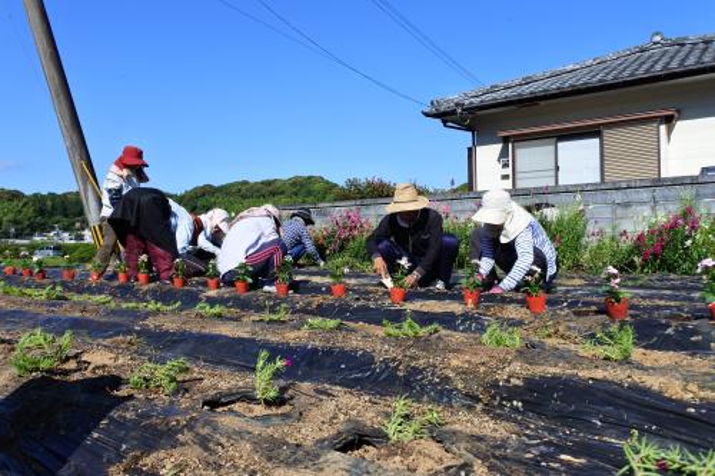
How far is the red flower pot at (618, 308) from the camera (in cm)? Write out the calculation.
Opposite edges: (605, 306), (629, 306)
Actual size ≈ 14.4 cm
Size in pixels = 629 - 605 = 24 px
Focal length ≈ 600 px
Distance = focal length * actual size / size in pixels = 600 * 14.4 / 24 = 360.0 cm
